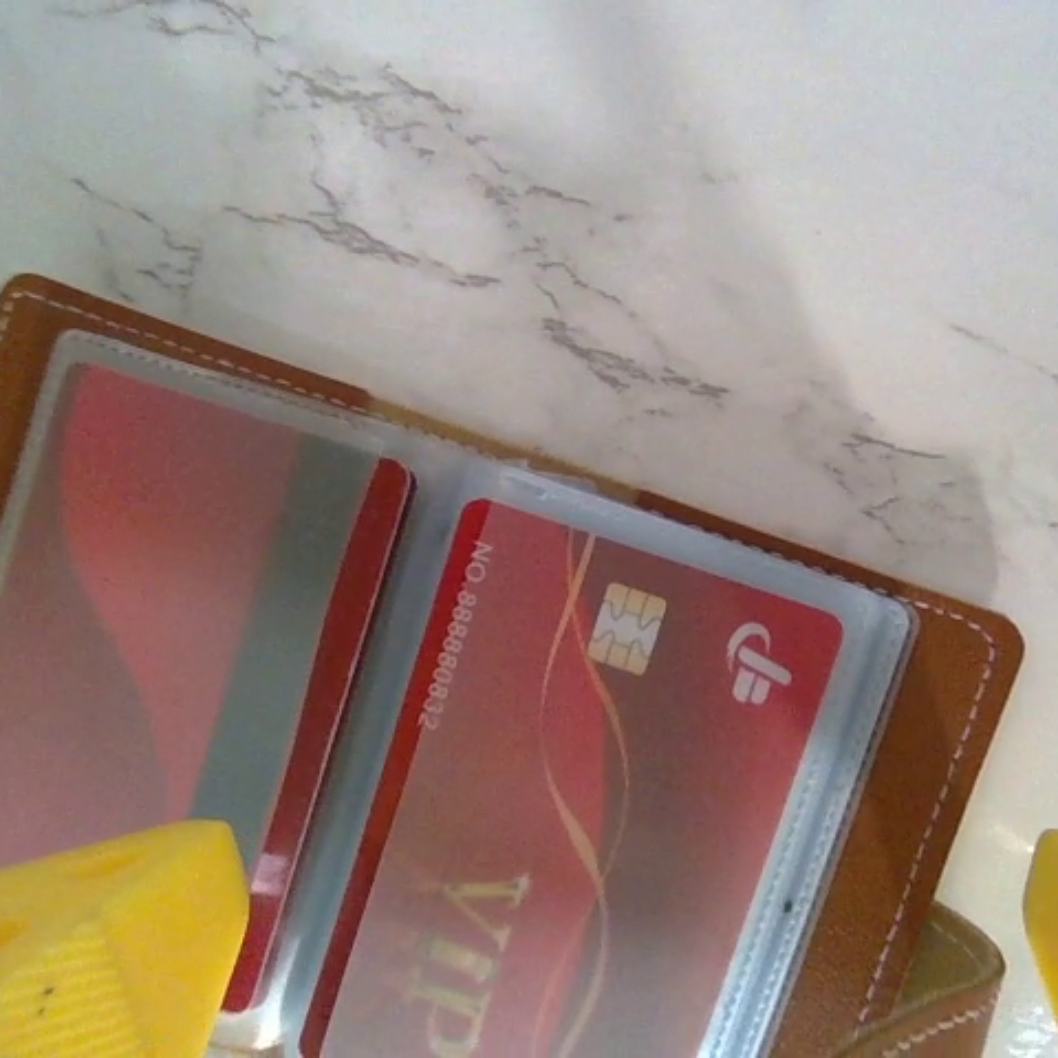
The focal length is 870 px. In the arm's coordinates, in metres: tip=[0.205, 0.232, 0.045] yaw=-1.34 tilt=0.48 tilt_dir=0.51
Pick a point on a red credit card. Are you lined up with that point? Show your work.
Red credit card: at (613, 704)
Where the gripper would land: (662, 808)
Offset right in the image ≈ -0.007 m
Offset up in the image ≈ 0.014 m
Image right, in the arm's axes = (cos(yaw), sin(yaw)) = (cos(-1.34), sin(-1.34)) = (0.229, -0.973)
Image up, in the arm's axes = (-sin(yaw), cos(yaw)) = (0.973, 0.229)
Move = offset right × image right + offset up × image up = -0.007 × (0.229, -0.973) + 0.014 × (0.973, 0.229) = (0.012, 0.010) m
Goal = tip + move = (0.205, 0.232) + (0.012, 0.010) = (0.217, 0.242) m
Distance to move = √(0.012² + 0.010²) = 0.016 m
Lined up (within 0.02 m)? 0.016 < 0.02, so yes
